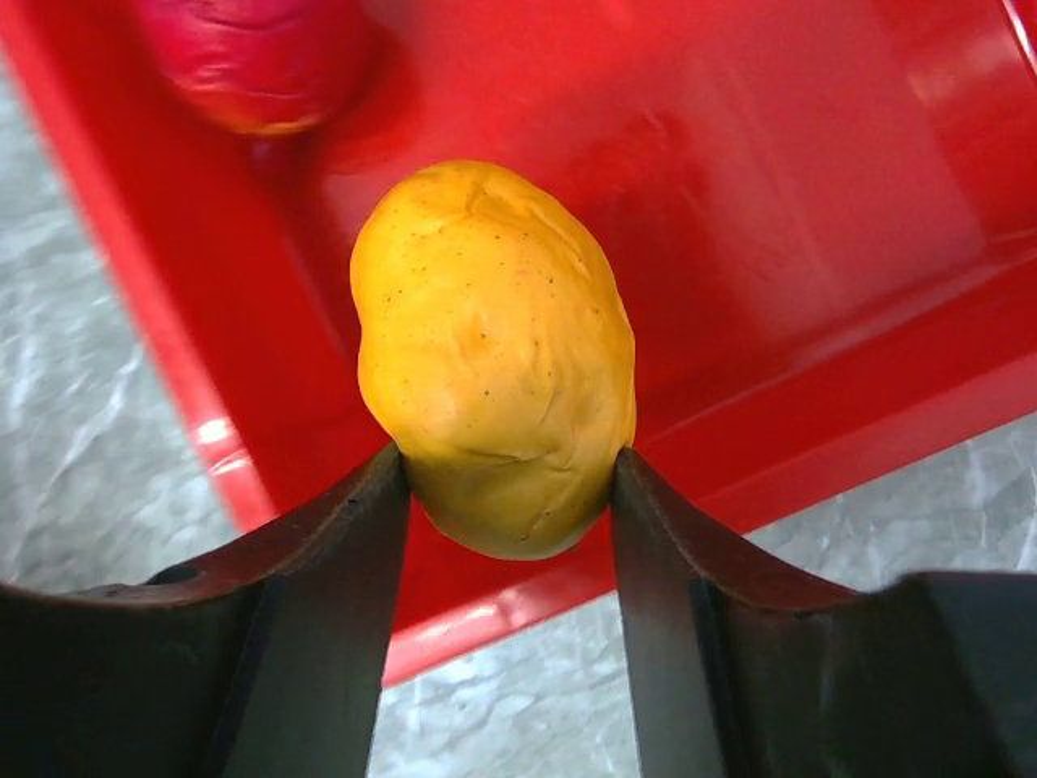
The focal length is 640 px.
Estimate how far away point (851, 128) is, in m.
0.215
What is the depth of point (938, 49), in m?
0.209
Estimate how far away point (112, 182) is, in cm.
17.0
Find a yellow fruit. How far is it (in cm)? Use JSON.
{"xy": [495, 371], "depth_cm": 12.4}
